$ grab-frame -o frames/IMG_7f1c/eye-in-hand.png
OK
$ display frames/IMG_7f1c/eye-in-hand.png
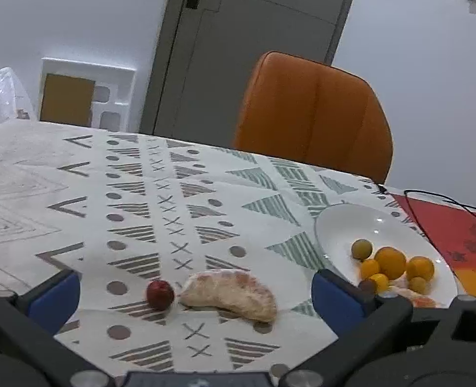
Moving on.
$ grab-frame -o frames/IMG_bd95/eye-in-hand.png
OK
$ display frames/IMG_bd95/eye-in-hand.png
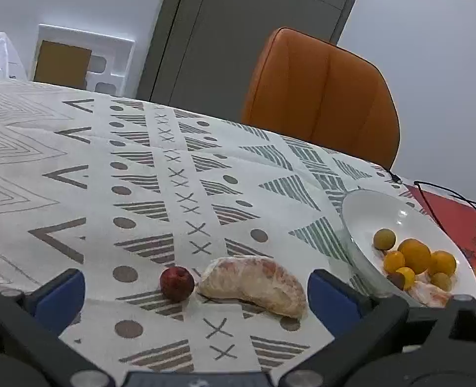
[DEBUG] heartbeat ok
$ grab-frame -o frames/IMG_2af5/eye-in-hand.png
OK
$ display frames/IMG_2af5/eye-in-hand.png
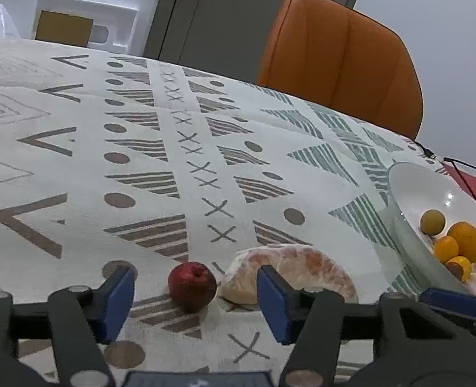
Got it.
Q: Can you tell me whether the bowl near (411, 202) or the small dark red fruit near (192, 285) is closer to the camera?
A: Weighing the bowl near (411, 202) against the small dark red fruit near (192, 285) for camera distance, the nearer is the small dark red fruit.
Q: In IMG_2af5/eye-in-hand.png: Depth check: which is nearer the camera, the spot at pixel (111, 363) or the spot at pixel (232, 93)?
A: In the comparison between the spot at pixel (111, 363) and the spot at pixel (232, 93), the closer to the camera is the spot at pixel (111, 363).
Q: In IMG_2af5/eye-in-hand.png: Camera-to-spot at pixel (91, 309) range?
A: Seen from the camera, the spot at pixel (91, 309) lies at a depth of 9.2 centimeters.
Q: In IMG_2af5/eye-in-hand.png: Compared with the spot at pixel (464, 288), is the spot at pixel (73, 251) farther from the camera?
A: No.
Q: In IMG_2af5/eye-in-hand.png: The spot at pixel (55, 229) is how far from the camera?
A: The estimated depth of the spot at pixel (55, 229) from the camera is 17.8 centimeters.
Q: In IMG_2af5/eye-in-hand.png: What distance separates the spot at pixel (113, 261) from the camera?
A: The camera sees the spot at pixel (113, 261) at a depth of 18.4 centimeters.
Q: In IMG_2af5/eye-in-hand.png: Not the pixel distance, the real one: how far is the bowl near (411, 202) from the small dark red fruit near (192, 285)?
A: The 3D distance between the bowl near (411, 202) and the small dark red fruit near (192, 285) comes to 27.1 centimeters.
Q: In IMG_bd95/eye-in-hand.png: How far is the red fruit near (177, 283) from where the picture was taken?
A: The distance between the lens and the red fruit near (177, 283) is 24.7 centimeters.
